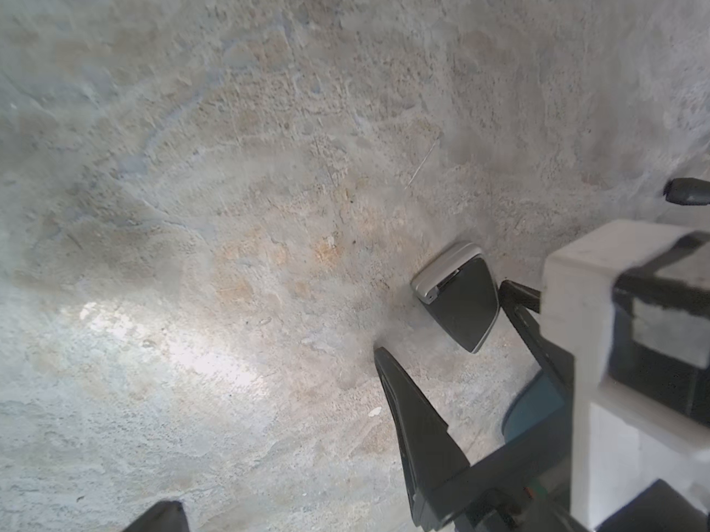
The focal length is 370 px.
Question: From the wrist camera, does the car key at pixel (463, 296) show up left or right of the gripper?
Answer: Right for the car key at pixel (463, 296).

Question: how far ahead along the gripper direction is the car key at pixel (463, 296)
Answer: 11.2 cm forward.

